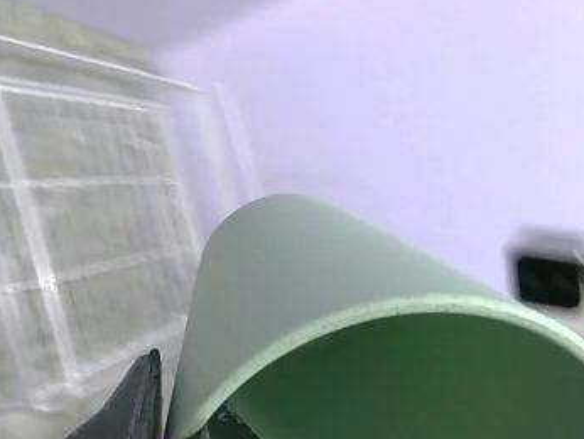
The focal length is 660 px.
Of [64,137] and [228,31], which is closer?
[64,137]

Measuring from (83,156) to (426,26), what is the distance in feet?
1.478

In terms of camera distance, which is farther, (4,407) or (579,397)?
(4,407)

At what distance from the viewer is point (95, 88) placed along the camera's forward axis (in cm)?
77.7

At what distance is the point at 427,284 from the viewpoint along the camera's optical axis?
0.345ft

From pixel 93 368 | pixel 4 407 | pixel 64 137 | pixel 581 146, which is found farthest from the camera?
pixel 581 146

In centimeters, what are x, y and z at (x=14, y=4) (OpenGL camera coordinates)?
(-28.7, 22.3, -67.7)

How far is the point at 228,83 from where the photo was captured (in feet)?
3.114

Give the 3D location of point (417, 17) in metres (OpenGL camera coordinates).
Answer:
(0.151, 0.246, -0.870)

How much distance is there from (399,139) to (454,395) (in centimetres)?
73.7

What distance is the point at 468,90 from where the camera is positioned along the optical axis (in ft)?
2.809

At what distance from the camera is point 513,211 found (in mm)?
847

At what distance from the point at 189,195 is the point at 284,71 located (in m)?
0.209

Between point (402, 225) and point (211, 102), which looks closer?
point (402, 225)

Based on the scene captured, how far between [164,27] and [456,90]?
14.97 inches

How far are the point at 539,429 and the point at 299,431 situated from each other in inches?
2.73

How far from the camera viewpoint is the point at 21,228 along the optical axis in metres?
0.587

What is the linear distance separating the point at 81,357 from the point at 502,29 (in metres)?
0.614

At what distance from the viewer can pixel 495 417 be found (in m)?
0.153

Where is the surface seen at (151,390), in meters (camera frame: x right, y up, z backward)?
(-0.026, -0.031, -0.116)

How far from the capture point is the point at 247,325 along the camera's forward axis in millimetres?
109

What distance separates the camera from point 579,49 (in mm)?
819

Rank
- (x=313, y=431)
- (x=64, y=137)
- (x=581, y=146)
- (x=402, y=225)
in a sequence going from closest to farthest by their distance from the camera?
(x=313, y=431) < (x=64, y=137) < (x=581, y=146) < (x=402, y=225)
